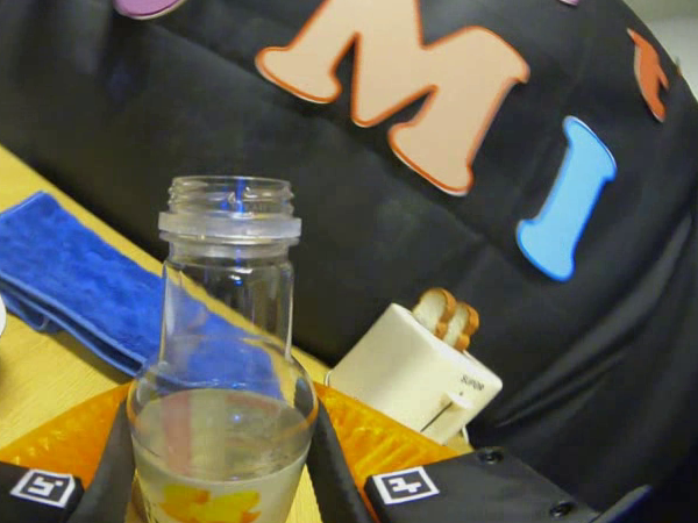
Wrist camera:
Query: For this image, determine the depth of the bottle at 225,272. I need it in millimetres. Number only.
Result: 90
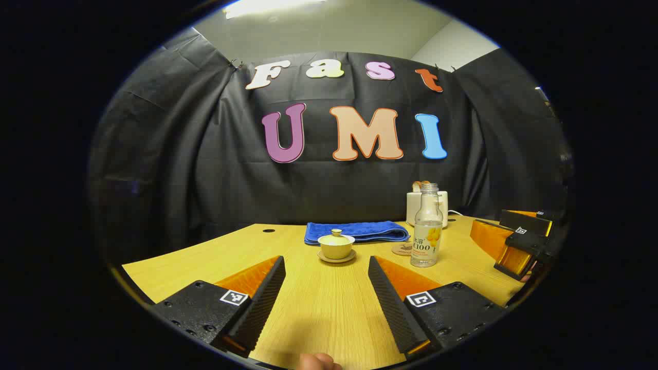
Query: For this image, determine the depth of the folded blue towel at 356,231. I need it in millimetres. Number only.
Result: 502
